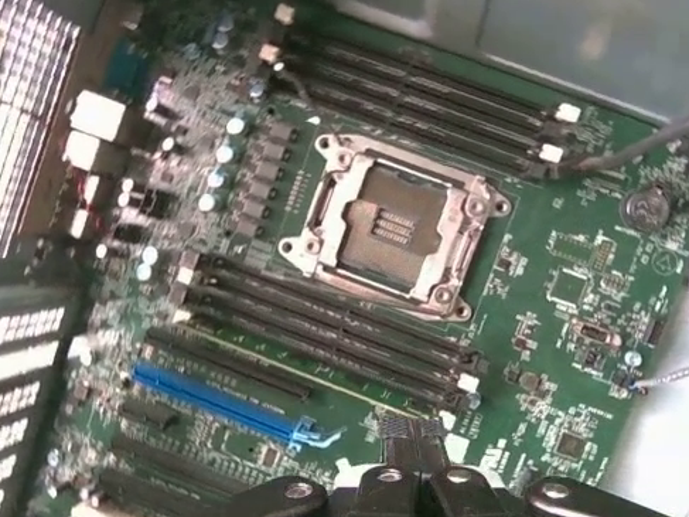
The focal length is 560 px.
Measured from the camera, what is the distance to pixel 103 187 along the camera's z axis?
0.296 m

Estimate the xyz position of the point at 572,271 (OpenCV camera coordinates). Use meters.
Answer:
(0.114, 0.006, 0.271)

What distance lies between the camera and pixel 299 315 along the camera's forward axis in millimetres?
287

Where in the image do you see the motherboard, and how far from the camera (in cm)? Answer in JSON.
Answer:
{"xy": [556, 288], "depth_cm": 27.2}

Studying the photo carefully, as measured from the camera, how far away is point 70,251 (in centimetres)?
29.7

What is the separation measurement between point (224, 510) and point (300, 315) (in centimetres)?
19.3

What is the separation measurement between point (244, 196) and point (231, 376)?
0.093 m

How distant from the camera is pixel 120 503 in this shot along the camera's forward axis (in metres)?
0.305

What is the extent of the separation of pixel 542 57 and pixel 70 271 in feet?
0.856

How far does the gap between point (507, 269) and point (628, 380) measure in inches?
3.18

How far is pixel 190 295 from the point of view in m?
0.282

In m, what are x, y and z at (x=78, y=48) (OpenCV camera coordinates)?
(-0.124, -0.098, 0.268)

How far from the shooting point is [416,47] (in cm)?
28.0

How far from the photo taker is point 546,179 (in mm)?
270

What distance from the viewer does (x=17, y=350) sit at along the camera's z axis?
27.2cm
